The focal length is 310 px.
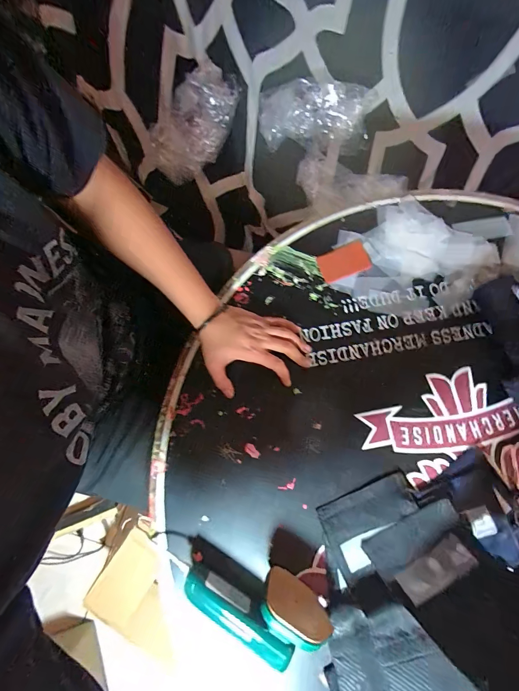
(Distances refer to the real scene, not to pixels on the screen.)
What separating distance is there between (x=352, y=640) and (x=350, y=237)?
1.972 feet

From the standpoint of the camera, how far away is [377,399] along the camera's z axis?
499 millimetres

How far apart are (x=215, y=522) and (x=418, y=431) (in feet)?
1.11

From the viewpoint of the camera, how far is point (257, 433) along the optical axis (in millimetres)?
487

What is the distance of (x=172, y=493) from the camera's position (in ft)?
1.53

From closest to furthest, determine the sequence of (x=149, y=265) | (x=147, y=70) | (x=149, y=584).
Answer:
(x=149, y=265) → (x=149, y=584) → (x=147, y=70)

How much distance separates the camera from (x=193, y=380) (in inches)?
19.72

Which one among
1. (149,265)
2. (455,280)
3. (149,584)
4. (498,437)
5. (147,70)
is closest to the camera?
(149,265)

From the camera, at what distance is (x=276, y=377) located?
0.49m

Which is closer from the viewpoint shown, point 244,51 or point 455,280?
point 455,280

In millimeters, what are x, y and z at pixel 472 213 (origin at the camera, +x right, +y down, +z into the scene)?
(389, -242, 571)

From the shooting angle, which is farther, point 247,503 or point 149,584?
point 149,584

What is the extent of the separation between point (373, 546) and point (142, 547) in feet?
1.84

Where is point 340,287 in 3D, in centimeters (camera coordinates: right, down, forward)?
(13.9, -9.9, 53.9)

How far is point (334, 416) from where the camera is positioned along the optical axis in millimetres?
495

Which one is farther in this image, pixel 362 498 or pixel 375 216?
pixel 375 216

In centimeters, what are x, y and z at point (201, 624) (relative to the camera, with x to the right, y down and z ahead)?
(-12.3, 59.4, 66.6)

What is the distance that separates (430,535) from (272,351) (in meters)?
0.34

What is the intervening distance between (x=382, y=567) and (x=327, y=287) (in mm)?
424

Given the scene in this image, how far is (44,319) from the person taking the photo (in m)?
0.29

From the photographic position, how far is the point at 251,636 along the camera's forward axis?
1.277ft

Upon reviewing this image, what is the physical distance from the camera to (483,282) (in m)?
0.54

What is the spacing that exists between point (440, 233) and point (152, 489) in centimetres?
64.4
